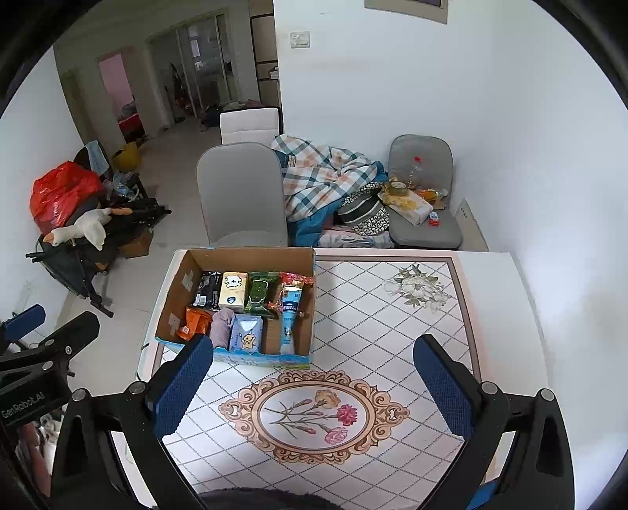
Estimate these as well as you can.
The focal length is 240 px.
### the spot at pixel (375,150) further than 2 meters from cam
Nope.

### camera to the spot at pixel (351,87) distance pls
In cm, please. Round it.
About 91 centimeters.

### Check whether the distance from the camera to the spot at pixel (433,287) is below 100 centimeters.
Yep.

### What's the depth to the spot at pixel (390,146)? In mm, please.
About 1122 millimeters.

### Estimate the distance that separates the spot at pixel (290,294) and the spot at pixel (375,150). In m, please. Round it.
About 1.00 meters.

